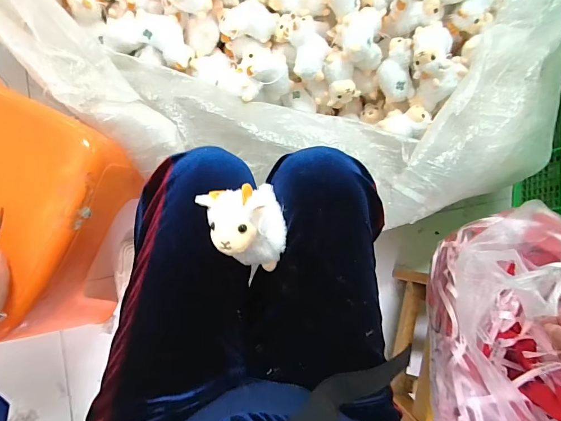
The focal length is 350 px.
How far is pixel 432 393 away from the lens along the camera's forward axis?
1.825 feet

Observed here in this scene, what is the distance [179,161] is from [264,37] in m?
0.468

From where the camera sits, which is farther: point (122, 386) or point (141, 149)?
point (141, 149)

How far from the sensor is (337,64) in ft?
2.393

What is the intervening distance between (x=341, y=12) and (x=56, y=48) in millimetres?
530

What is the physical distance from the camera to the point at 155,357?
1.194 ft

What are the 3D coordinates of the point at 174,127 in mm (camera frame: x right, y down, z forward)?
(-183, -145, 618)

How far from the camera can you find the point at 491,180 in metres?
0.633

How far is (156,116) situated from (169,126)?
27 millimetres

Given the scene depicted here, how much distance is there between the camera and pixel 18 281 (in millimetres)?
464

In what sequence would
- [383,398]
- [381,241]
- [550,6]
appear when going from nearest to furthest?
1. [383,398]
2. [550,6]
3. [381,241]

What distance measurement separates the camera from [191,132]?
0.667 m

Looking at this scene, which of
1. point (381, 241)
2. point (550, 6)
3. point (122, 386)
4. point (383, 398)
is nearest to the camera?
point (122, 386)

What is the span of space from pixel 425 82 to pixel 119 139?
58.9 centimetres

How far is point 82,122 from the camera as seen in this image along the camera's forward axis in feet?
1.801

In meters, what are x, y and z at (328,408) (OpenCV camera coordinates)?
(0.048, 0.193, 0.348)

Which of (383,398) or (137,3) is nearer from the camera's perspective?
(383,398)

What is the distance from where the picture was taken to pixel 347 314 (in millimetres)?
372

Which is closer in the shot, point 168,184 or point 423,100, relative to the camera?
point 168,184

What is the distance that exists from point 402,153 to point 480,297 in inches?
11.88

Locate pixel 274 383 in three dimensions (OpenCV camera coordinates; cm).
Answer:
(-0.6, 19.2, 39.9)

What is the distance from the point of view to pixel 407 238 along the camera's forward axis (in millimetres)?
900

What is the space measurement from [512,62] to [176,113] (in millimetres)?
614
